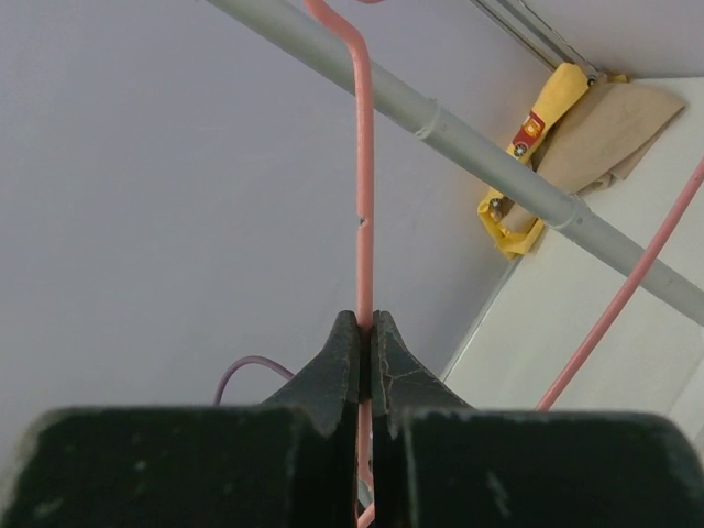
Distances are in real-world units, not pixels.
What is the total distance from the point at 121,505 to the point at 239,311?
0.676 metres

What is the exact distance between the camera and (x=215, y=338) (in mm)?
691

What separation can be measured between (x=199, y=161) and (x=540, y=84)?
50.5 centimetres

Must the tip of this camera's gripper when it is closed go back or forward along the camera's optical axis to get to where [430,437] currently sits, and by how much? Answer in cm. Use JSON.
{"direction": "back", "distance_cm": 11.7}

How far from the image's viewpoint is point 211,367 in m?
0.704

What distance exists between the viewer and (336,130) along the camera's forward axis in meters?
0.643

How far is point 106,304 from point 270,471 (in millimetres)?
680

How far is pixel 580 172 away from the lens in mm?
617

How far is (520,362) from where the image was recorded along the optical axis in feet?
2.029

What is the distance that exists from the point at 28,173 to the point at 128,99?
0.142m

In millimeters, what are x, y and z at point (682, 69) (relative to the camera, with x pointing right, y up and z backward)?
(408, 240, -566)

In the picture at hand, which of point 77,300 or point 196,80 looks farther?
point 77,300

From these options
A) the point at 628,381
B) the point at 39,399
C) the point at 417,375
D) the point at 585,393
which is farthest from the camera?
the point at 39,399

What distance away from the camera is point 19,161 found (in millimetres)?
554

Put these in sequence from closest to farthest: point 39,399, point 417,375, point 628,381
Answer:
point 417,375 → point 628,381 → point 39,399

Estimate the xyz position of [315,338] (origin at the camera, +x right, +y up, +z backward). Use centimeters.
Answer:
(-5.6, -11.5, -73.8)

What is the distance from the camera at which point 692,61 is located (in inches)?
21.26

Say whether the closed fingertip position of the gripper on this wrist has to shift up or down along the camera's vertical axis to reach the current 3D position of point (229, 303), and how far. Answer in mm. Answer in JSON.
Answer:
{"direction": "down", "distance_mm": 38}

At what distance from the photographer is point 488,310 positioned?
2.340 feet

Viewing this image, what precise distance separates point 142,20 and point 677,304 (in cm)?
60.6

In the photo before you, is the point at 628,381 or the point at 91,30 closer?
the point at 628,381

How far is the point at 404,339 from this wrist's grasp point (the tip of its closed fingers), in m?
0.651

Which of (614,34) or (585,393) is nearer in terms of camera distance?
(585,393)

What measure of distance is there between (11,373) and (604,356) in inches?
28.82

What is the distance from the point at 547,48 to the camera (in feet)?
2.195

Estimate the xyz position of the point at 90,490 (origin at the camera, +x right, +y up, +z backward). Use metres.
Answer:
(-0.017, -0.015, -0.031)

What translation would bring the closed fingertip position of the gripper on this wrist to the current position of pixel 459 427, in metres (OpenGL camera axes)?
(0.003, 0.006, 0.116)
